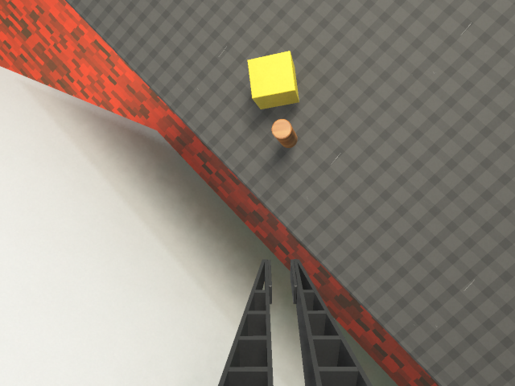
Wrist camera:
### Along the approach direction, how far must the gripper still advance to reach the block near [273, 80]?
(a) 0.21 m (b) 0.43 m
a

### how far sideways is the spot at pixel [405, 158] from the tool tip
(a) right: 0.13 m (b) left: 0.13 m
a

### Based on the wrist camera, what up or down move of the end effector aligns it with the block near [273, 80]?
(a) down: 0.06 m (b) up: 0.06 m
b

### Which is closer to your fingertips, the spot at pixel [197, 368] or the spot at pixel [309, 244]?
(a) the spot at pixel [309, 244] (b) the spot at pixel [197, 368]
a

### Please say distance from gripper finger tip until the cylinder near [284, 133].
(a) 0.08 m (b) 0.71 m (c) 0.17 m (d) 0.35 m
c

